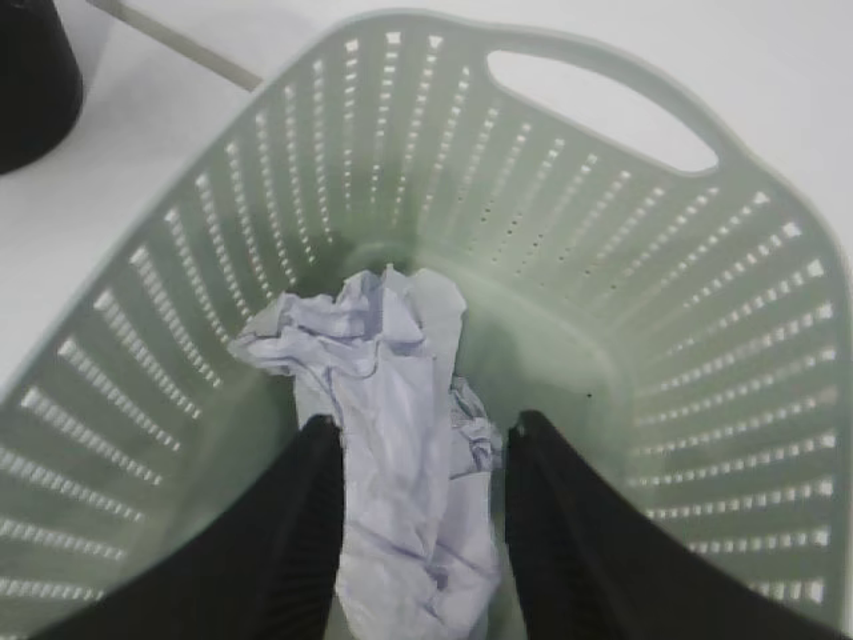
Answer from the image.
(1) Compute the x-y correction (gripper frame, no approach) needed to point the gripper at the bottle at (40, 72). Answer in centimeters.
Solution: 12.4 centimeters to the left, 5.0 centimeters up.
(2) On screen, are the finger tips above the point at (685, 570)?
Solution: Yes.
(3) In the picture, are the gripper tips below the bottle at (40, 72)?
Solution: Yes.
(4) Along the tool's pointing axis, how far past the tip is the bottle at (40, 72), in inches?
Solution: Roughly 5.3 inches.
